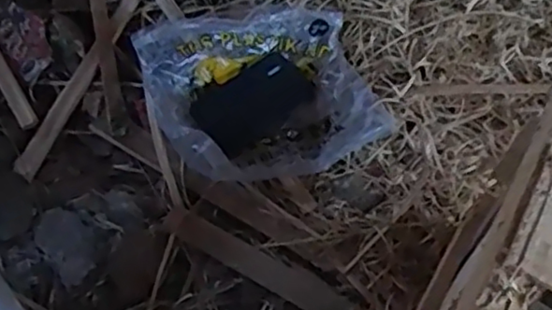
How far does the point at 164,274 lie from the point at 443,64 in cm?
42.9

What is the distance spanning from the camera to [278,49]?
0.858 m

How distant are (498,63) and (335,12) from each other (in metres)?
0.224

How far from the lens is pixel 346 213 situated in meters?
0.730

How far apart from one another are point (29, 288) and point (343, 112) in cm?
41.6

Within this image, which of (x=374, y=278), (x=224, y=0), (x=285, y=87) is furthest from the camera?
(x=224, y=0)

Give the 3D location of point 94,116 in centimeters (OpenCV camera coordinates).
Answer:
(-23.2, -4.9, 82.6)

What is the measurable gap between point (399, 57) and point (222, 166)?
0.287 m

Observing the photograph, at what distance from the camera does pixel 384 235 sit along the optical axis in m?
0.707

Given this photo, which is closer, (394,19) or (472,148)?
(472,148)

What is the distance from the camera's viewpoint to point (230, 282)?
0.716m

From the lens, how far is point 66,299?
69.5cm

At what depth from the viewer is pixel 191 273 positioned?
2.371 feet

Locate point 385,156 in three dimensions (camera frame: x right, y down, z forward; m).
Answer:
(0.132, 0.002, 0.776)

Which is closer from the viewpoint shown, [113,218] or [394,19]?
[113,218]

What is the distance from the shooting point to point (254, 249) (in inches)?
28.94

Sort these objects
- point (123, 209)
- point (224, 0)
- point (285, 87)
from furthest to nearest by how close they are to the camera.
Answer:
point (224, 0), point (285, 87), point (123, 209)

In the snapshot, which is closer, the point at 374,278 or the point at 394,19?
the point at 374,278

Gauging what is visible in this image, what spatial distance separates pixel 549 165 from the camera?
0.364 metres

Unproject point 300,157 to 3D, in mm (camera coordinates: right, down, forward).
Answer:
(29, 3, 770)

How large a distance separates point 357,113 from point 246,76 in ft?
0.487

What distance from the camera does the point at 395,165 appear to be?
77.0 cm

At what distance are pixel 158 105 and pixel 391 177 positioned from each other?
29.4 cm
